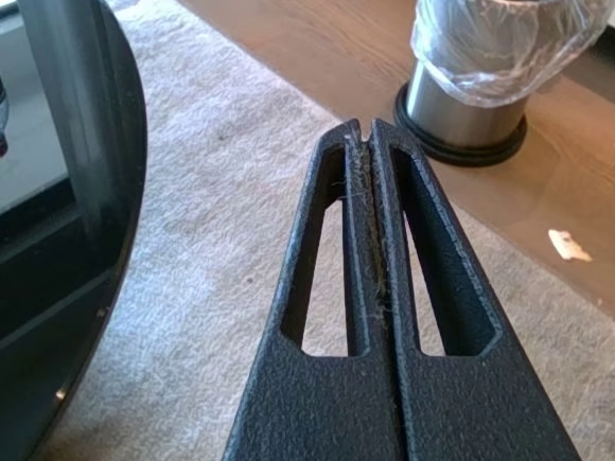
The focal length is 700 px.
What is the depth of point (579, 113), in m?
1.25
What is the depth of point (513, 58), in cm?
95.4
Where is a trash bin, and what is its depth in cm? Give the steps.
Pixel: (487, 57)
Endpoints: (415, 22), (576, 56)
Size in the image = sqrt((576 - 415)^2 + (56 - 22)^2) = 165 px
Physical size ≈ 23.3 cm
Depth = focal length * physical size / size in the image = 700 * 23.3 / 165 = 98.8 cm
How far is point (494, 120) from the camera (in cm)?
109.3
